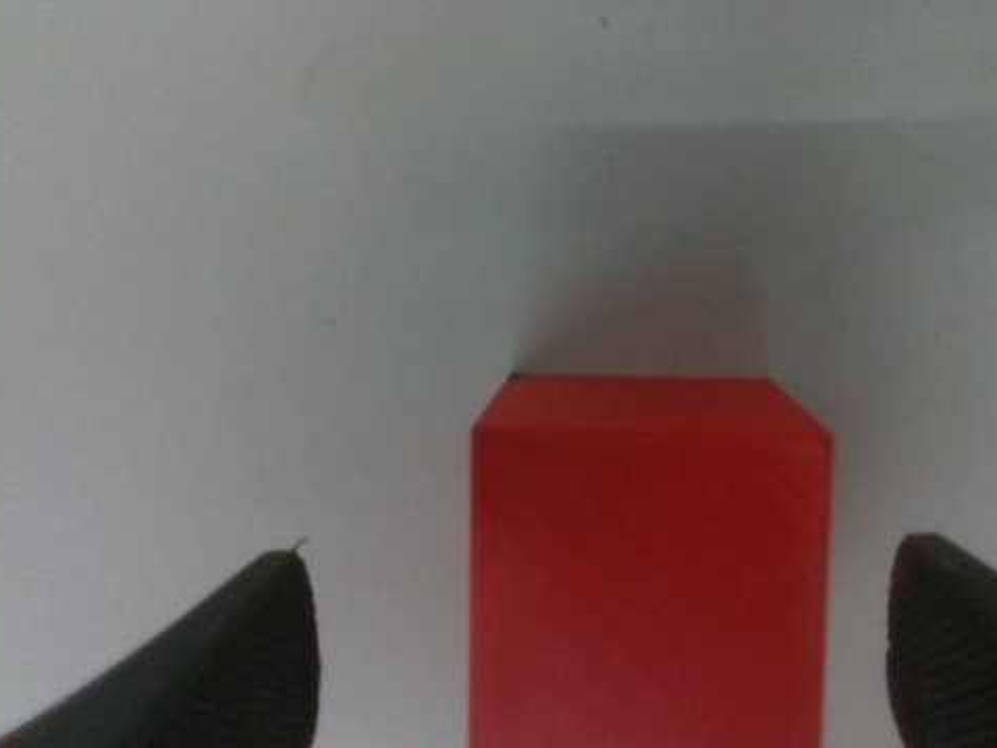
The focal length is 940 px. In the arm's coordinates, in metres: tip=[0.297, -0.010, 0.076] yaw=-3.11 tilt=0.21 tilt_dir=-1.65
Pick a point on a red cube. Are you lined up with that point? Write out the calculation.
Red cube: pixel (647, 562)
Going straight down, the gripper lands at: (594, 578)
Gap right in the image ≈ 0.007 m
Gap up in the image ≈ 0.002 m
Image right, in the arm's axes = (cos(yaw), sin(yaw)) = (cos(-3.11), sin(-3.11)) = (-1.000, -0.032)
Image up, in the arm's axes = (-sin(yaw), cos(yaw)) = (0.032, -1.000)
Move = gap right · image right + gap up · image up = 0.007 · (-1.000, -0.032) + 0.002 · (0.032, -1.000) = (-0.007, -0.002) m
Target = tip + move = (0.297, -0.010) + (-0.007, -0.002) = (0.290, -0.012) m
Distance to move = √((-0.007)² + (-0.002)²) = 0.007 m
Lined up (within 0.02 m)? 0.007 < 0.02, so yes
